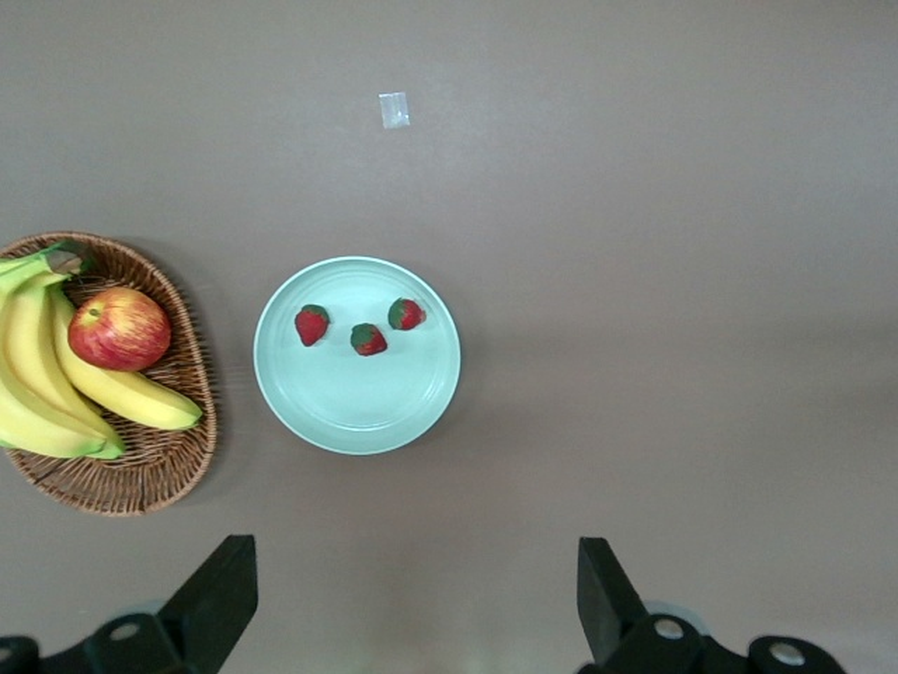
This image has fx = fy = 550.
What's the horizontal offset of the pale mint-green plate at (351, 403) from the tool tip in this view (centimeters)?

left by 9.5

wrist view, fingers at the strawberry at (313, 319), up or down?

up

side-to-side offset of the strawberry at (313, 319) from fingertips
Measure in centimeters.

left by 12.1

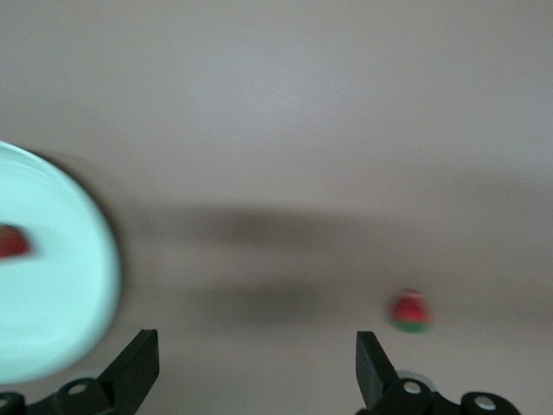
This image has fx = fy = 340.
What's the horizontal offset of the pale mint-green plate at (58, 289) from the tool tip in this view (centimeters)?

left by 17.9

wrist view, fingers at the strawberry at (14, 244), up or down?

up

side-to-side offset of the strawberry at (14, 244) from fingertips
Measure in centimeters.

left by 20.2

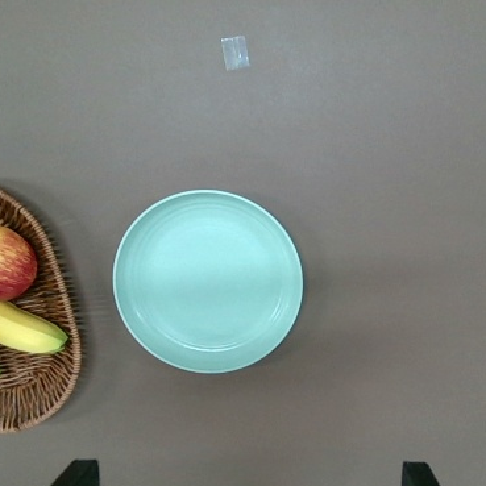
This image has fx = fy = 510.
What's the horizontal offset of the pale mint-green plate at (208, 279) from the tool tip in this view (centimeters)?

left by 7.3

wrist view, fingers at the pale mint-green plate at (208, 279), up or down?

up

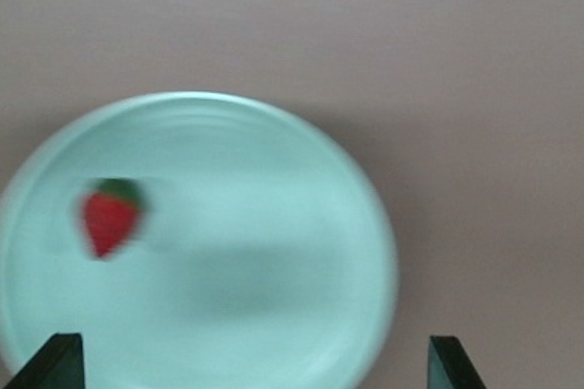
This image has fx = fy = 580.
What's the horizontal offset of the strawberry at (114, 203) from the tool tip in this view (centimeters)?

left by 7.5

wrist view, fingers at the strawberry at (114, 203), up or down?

up

